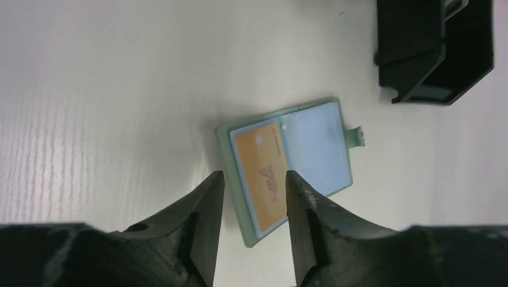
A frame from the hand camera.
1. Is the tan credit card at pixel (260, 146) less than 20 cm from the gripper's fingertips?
yes
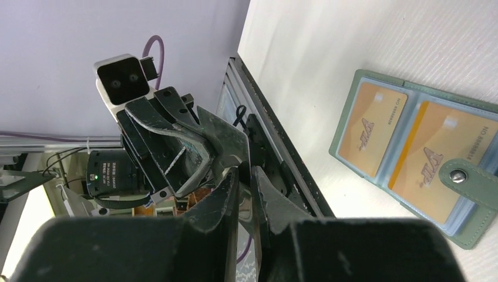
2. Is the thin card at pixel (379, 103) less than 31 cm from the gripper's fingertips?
yes
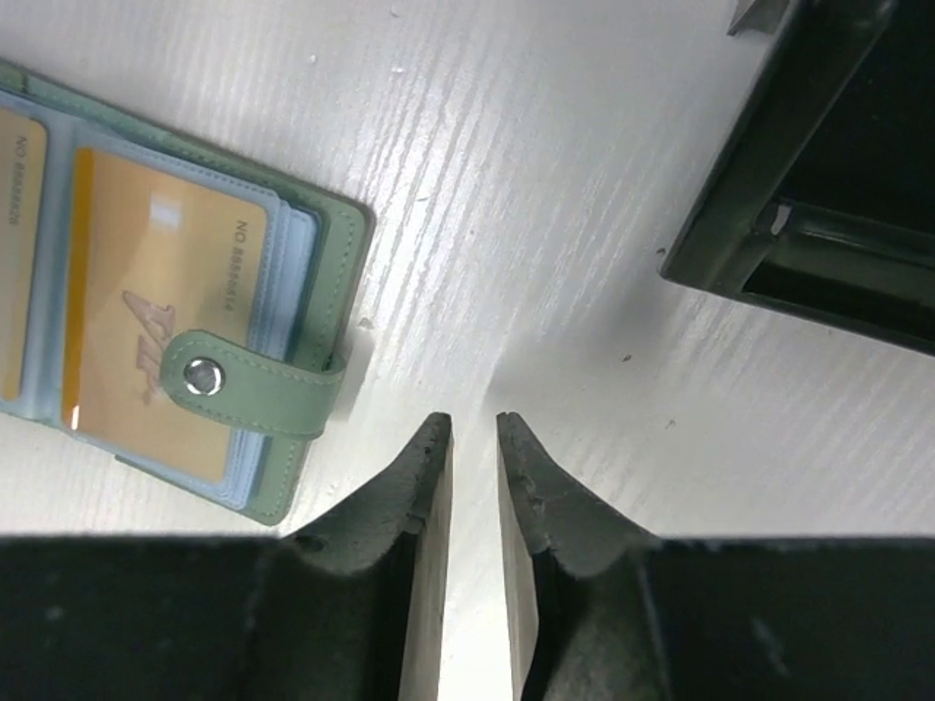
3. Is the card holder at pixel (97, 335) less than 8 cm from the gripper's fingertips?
no
